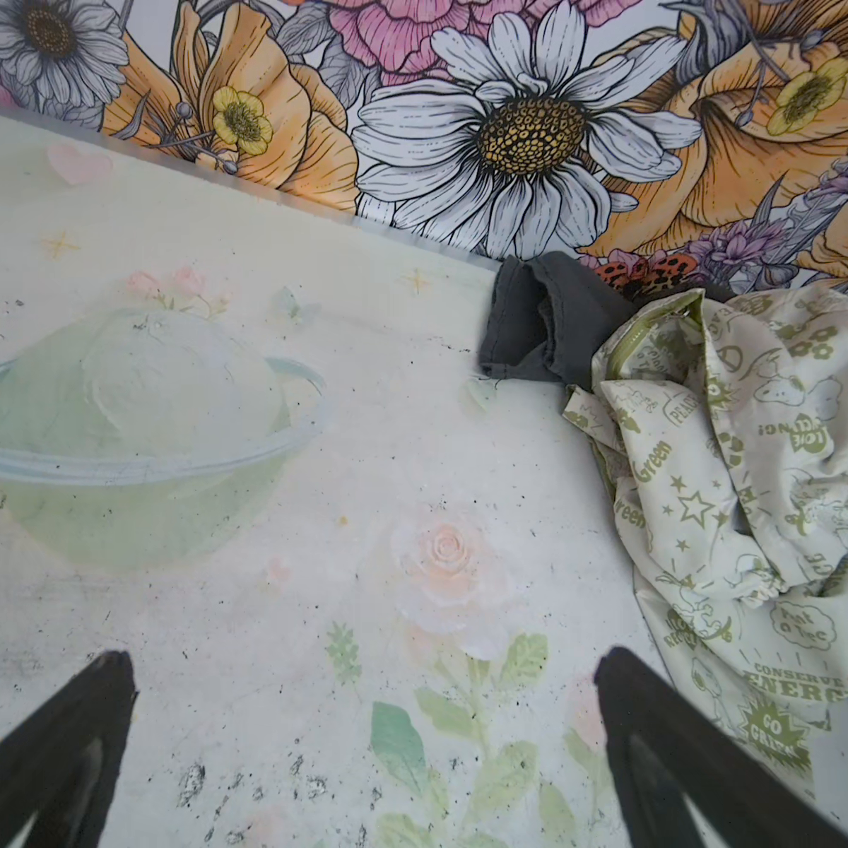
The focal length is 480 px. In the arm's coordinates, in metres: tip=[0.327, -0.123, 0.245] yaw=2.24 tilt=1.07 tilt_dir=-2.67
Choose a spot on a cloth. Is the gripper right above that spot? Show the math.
Cloth: pixel (763, 416)
Where the gripper would land: (228, 721)
Error right in the picture ≈ 0.367 m
Error up in the picture ≈ 0.187 m
Picture right, in the arm's axes = (cos(yaw), sin(yaw)) = (cos(2.24), sin(2.24)) = (-0.620, 0.784)
Picture up, in the arm's axes = (-sin(yaw), cos(yaw)) = (-0.784, -0.620)
Move = error right * picture right + error up * picture up = 0.367 * (-0.620, 0.784) + 0.187 * (-0.784, -0.620) = (-0.374, 0.172) m
Goal = tip + move = (0.327, -0.123) + (-0.374, 0.172) = (-0.047, 0.049) m
Distance to move = sqrt((-0.374)^2 + 0.172^2) = 0.412 m
Lined up (within 0.02 m)? 0.412 >= 0.02, so no
